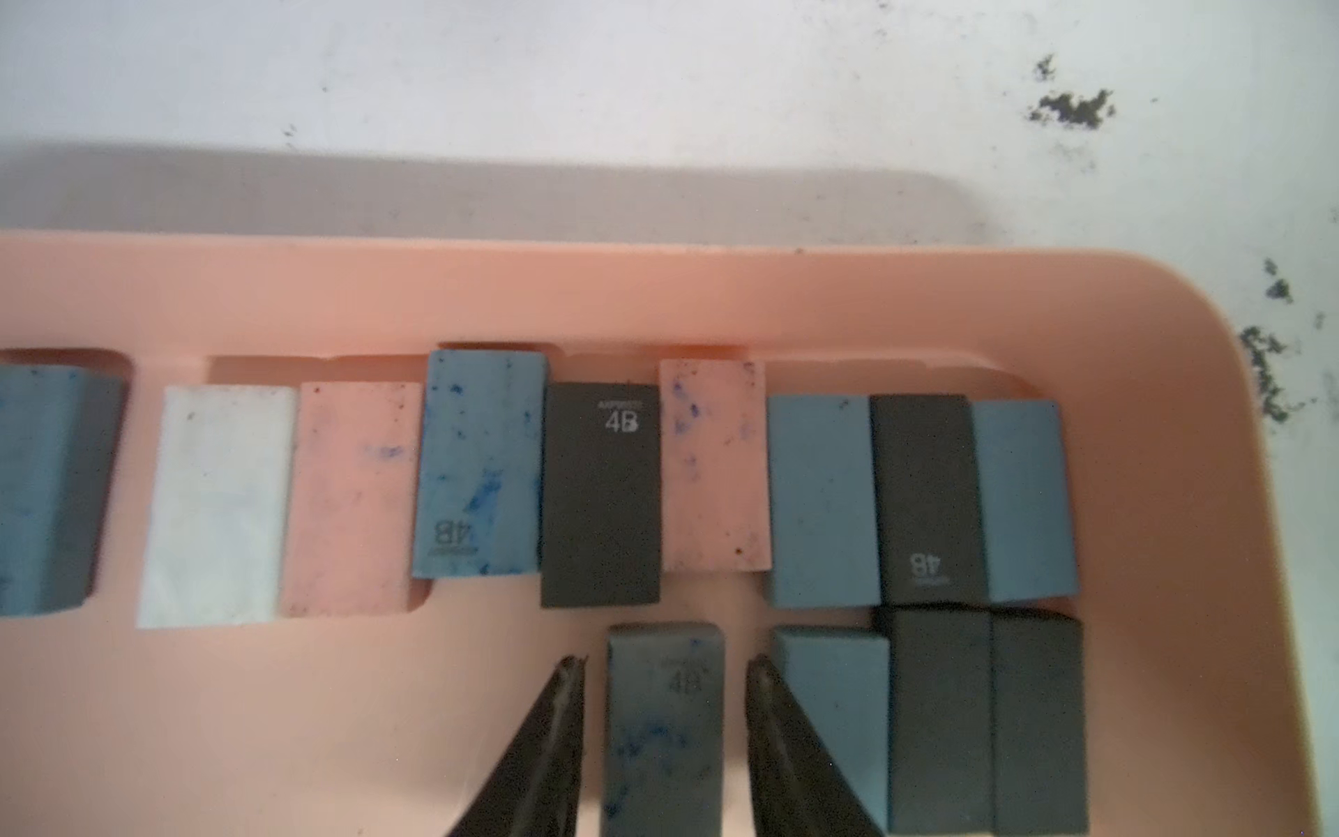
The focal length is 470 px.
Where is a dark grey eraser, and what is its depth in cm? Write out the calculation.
Pixel: (666, 725)
Opposite edges: (607, 728), (722, 731)
Apparent span = √((722 - 607)² + (731 - 728)²) = 115 px
Real span ≈ 2.2 cm
Depth = focal length · real span / apparent span = 470 · 2.2 / 115 = 9.0 cm
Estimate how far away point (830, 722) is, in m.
0.101
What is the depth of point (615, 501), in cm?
10.0
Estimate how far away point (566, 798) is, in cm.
8.1
